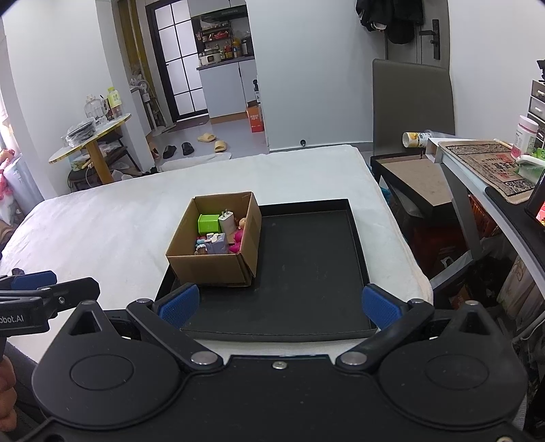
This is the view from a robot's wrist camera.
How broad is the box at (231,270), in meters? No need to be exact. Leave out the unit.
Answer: 0.18
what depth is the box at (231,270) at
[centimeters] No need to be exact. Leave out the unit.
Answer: 45
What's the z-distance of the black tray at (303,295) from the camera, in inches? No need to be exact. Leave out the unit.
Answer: 18
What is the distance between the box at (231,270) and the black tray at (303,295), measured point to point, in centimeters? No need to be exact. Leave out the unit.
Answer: 14
